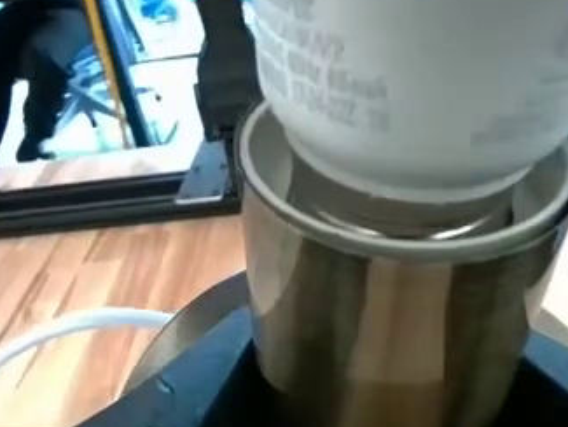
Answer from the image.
- Which of these is closer to the viewer: the point at (x=7, y=11) or the point at (x=310, y=121)?
- The point at (x=310, y=121).
- Say the depth of the point at (x=135, y=424).
- 6.3 cm.
- Could you tell me how far apart the point at (x=39, y=202) and the point at (x=135, y=424) really are?
- 67.5 cm.
- From where this photo was taken, how far away is the point at (x=327, y=280)?
- 6.2 cm.
- Could you tell me how far apart the point at (x=7, y=11) and the point at (x=327, y=280) really are?
- 230.6 cm.
- Tell me the distance from the viewpoint to the point at (x=39, y=202).
- 68.0 cm.
- Give the depth of the point at (x=488, y=410) relative to the camera.
- 7.6 cm.
- Please estimate how far the point at (x=130, y=165) lies from the point at (x=488, y=410).
- 68.6 cm.
